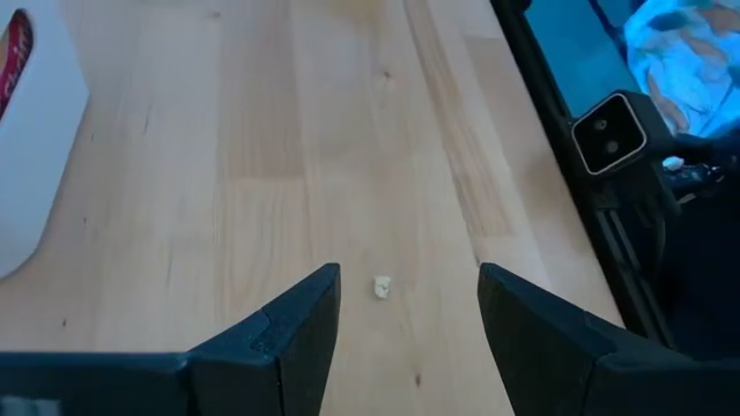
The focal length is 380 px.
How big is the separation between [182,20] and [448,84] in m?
0.19

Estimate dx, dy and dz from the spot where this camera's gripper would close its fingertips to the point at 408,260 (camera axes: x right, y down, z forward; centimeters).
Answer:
(1.0, 0.8, 9.9)

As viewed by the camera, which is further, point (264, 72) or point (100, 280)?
point (264, 72)

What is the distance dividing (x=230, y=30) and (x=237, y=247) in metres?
0.15

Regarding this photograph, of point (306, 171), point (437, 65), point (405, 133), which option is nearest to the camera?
point (306, 171)

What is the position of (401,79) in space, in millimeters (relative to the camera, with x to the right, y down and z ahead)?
(21, -96, 271)

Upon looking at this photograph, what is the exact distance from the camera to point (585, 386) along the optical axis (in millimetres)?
60

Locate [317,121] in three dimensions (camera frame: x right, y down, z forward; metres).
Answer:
(-0.035, -0.056, 0.233)

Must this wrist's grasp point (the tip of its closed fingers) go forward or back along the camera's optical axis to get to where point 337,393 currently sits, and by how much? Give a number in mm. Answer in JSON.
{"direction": "forward", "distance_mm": 59}

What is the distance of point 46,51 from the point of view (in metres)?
0.15

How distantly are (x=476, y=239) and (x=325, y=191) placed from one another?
0.314 ft

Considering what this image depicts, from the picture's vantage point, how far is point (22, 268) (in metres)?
0.16

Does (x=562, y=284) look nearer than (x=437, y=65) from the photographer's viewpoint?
Yes

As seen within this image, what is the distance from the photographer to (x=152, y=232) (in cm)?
17.7

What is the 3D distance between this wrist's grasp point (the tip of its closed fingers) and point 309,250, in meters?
0.10

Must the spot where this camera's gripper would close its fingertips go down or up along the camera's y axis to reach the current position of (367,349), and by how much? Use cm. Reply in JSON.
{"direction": "down", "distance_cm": 4.8}

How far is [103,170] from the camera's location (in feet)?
0.60

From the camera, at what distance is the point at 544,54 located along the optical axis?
12.93 inches

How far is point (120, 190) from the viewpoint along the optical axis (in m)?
0.18

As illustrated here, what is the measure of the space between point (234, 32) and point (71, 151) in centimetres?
12.3

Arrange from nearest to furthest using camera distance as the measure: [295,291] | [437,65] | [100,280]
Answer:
1. [295,291]
2. [100,280]
3. [437,65]

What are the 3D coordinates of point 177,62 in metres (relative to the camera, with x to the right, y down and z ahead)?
(-0.118, -0.090, 0.223)

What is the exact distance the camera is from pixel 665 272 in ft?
0.83

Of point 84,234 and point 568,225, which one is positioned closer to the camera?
point 84,234

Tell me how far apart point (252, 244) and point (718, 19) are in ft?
7.56

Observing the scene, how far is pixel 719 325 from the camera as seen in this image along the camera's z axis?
24.9cm

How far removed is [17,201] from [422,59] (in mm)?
252
